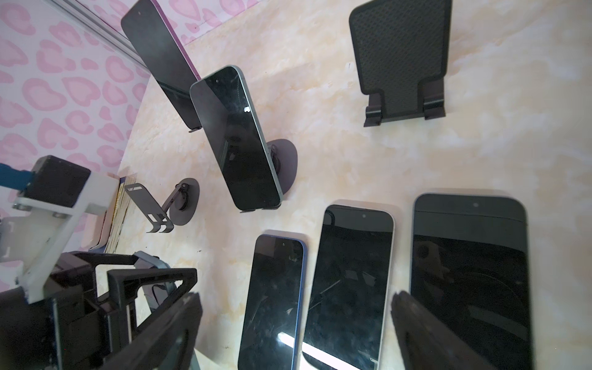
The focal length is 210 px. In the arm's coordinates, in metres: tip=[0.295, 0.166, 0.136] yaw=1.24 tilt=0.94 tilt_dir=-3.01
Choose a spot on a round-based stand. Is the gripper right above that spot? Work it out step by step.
Round-based stand: pixel (287, 160)
Where the gripper would land: (359, 283)
Offset right in the image ≈ -0.084 m
Offset up in the image ≈ 0.139 m
Image right, in the arm's axes = (cos(yaw), sin(yaw)) = (cos(1.24), sin(1.24)) = (0.325, 0.946)
Image up, in the arm's axes = (-sin(yaw), cos(yaw)) = (-0.946, 0.325)
Move = offset right · image right + offset up · image up = -0.084 · (0.325, 0.946) + 0.139 · (-0.946, 0.325) = (-0.159, -0.034) m
Target = tip + move = (0.295, 0.166) + (-0.159, -0.034) = (0.136, 0.132) m
Length of the move = √((-0.159)² + (-0.034)²) = 0.163 m
Lined up (within 0.02 m)? 0.163 ≥ 0.02, so no
